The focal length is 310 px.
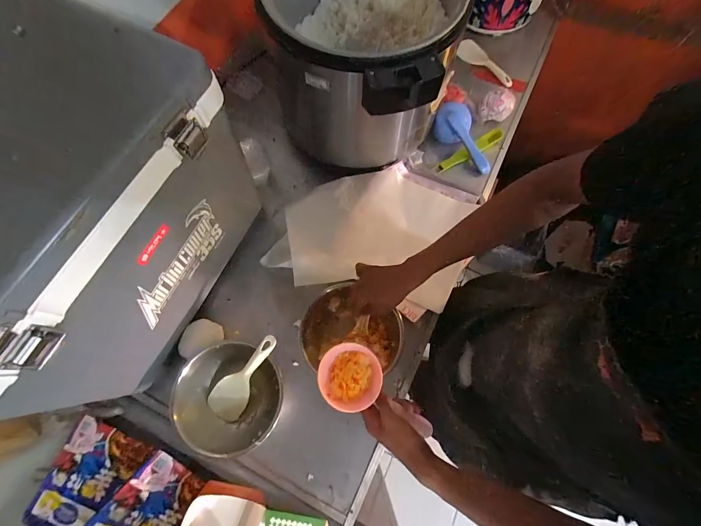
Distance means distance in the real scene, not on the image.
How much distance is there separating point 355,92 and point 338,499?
2.377ft

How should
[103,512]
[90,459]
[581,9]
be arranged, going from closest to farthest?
[103,512]
[90,459]
[581,9]

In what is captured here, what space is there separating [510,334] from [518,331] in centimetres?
1.4

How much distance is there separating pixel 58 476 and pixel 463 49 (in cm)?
137.2

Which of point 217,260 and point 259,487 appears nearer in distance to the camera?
point 259,487

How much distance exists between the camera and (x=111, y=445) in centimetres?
53.7

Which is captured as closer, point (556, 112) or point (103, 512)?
point (103, 512)

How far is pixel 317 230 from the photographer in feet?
2.248

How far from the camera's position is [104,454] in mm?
540

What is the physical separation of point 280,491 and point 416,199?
0.671 m

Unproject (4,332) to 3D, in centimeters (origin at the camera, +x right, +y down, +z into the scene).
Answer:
(-33.7, 6.8, 30.4)

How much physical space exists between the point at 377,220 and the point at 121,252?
1.504 ft

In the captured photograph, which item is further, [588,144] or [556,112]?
[588,144]

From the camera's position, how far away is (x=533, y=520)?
0.379 metres

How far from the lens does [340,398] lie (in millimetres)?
482

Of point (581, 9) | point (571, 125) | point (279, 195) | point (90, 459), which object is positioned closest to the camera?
point (90, 459)

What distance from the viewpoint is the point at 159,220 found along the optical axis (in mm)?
456

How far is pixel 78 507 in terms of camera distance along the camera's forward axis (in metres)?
0.516

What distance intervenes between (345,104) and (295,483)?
0.695 meters

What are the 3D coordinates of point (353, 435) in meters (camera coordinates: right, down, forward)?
(0.006, 0.329, 0.596)

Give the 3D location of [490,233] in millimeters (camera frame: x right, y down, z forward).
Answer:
(218, -45, 485)

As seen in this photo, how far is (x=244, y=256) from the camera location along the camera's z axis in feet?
2.367

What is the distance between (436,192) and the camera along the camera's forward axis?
0.751 meters
